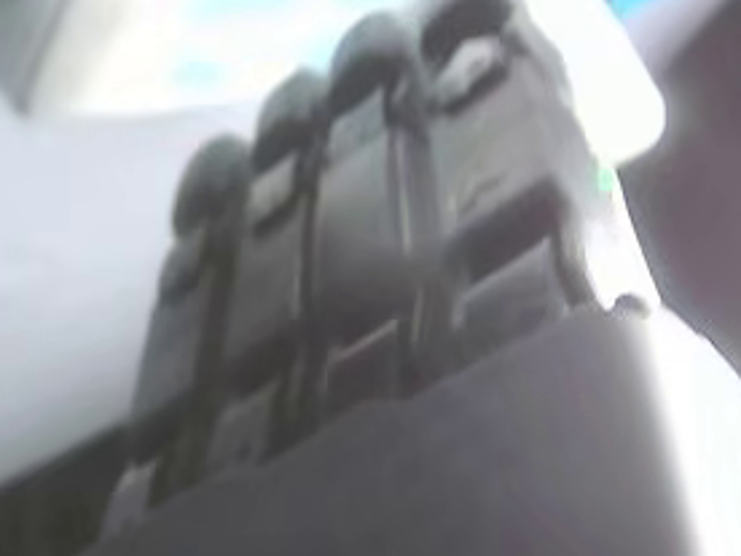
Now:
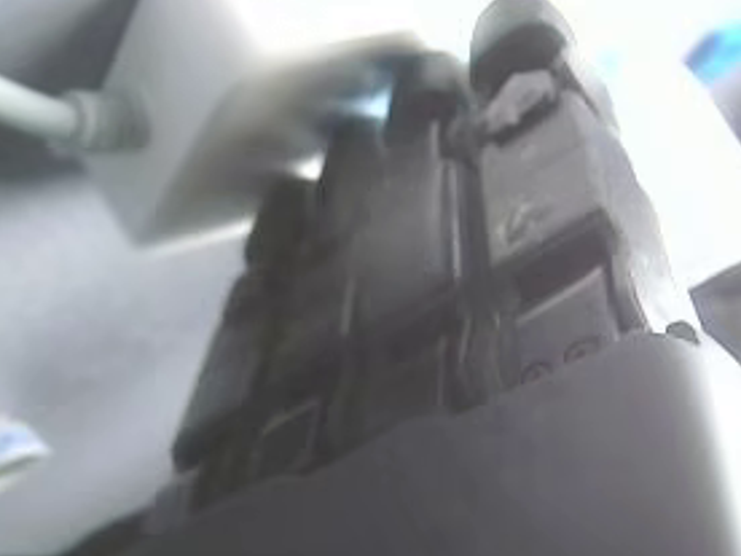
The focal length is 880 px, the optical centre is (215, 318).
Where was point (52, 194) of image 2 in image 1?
out of view
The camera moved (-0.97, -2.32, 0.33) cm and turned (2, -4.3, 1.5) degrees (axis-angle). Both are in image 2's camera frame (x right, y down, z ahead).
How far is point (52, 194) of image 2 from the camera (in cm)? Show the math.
Same point in image 1: out of view, so can't triangulate
Depth by eye ≈ 22.7 cm
